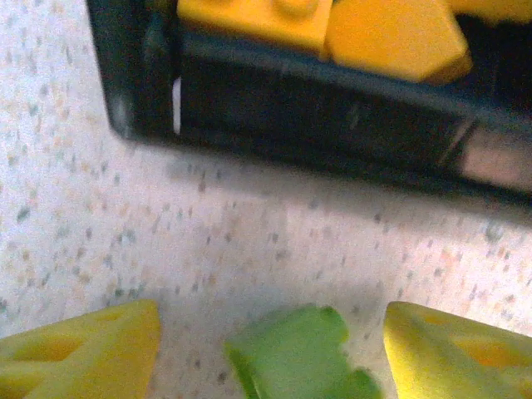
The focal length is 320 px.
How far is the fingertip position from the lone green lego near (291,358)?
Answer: It measures 0.6 in.
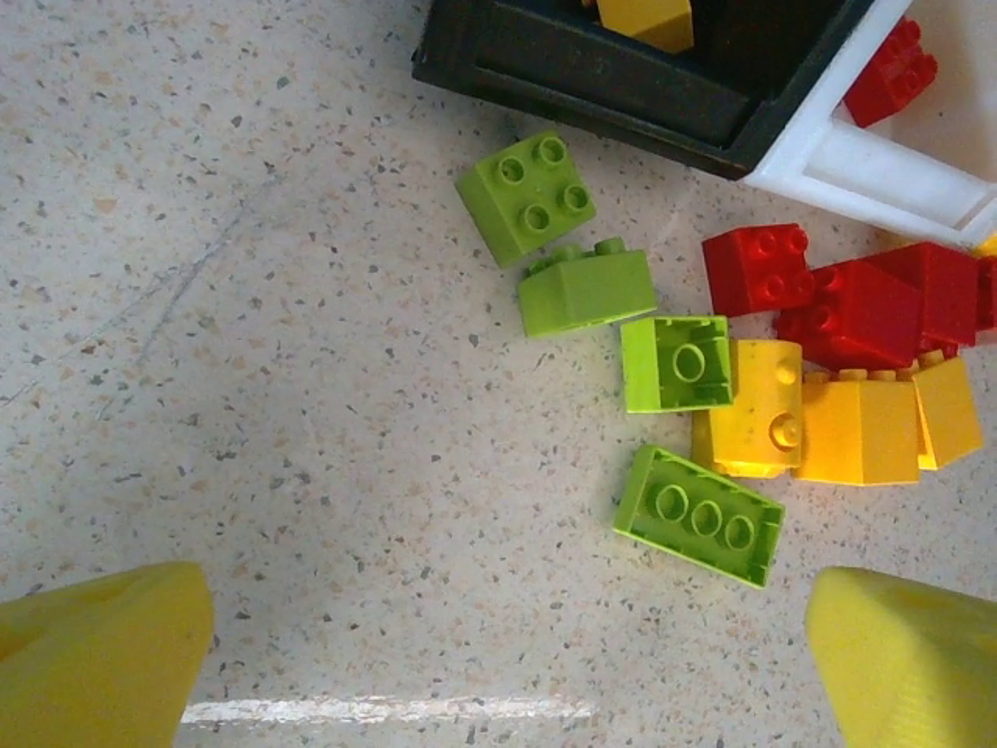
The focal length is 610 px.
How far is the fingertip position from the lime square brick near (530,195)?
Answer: It measures 5.1 in.
